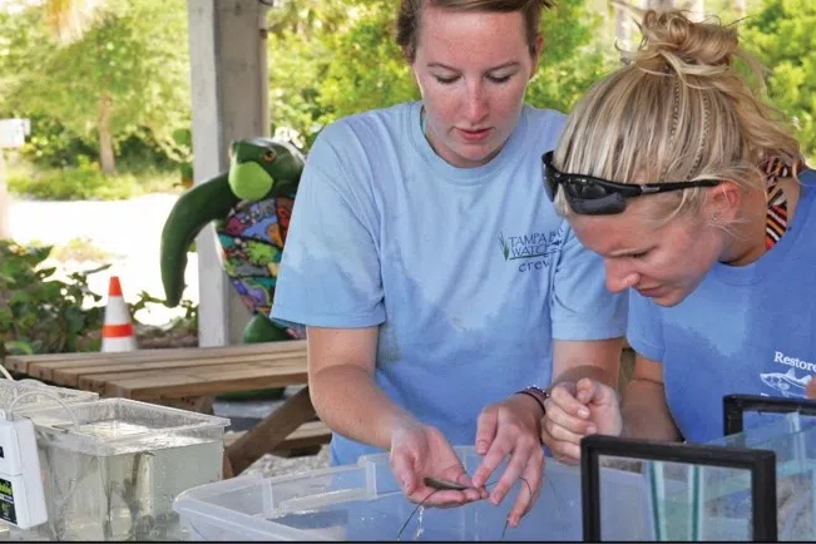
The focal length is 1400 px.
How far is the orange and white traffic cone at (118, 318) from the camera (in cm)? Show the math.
Endpoints: (117, 276), (117, 352)
True size ≈ 31.3 cm
Size in pixels = 352 − 276 = 76 px
Distance = focal length × true size / size in pixels = 1400 × 31.3 / 76 = 576.6 cm
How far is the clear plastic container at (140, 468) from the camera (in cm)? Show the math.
Endpoints: (41, 466), (222, 466)
True size ≈ 24.6 cm
Size in pixels = 222 − 41 = 181 px
Distance = focal length × true size / size in pixels = 1400 × 24.6 / 181 = 190.3 cm
